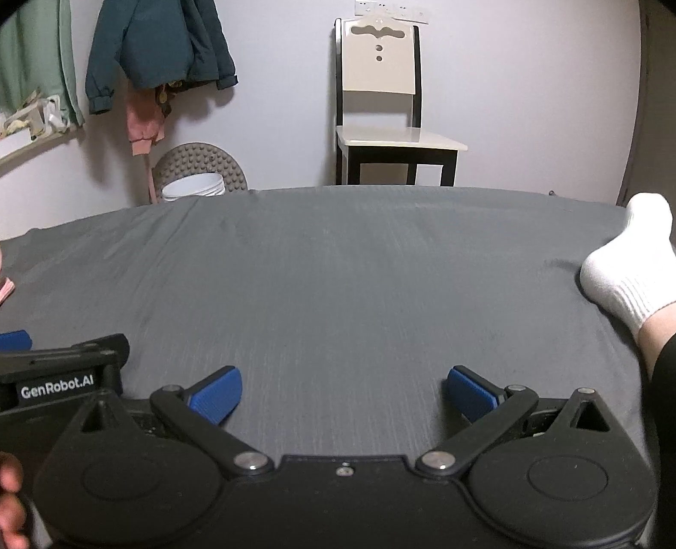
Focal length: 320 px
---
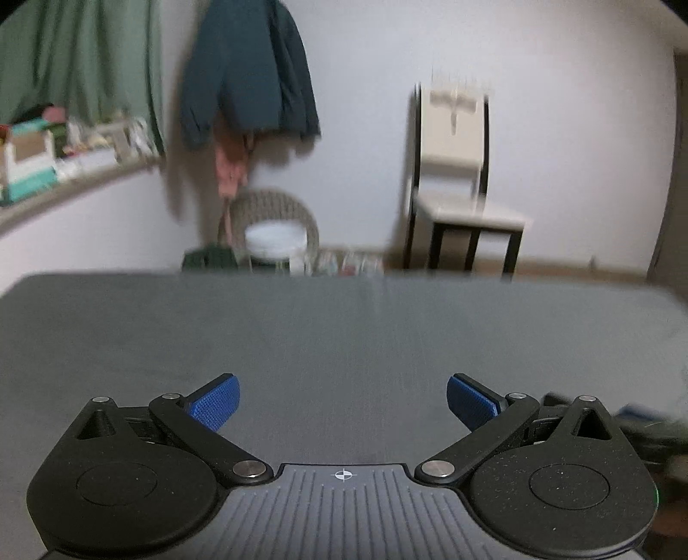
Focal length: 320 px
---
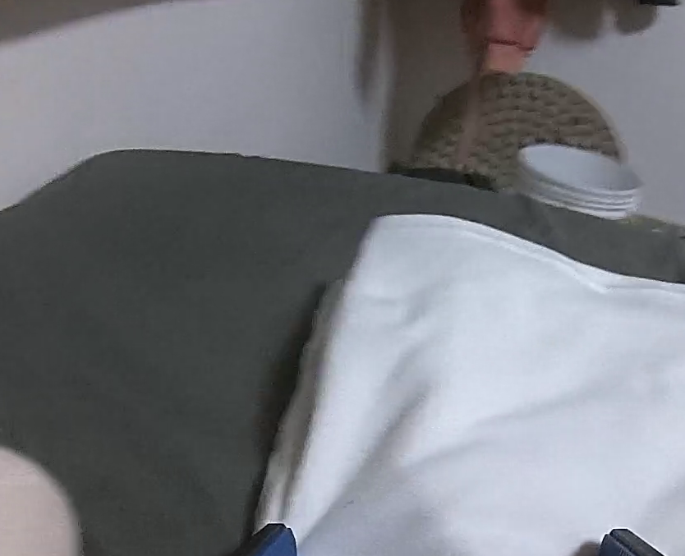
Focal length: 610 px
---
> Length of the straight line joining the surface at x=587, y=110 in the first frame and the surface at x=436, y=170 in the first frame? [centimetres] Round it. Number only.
112
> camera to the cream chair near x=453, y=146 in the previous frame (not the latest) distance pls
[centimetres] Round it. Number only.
130
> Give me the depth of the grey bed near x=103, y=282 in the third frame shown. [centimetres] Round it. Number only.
33
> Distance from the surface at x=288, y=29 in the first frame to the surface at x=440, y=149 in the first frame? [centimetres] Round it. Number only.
84
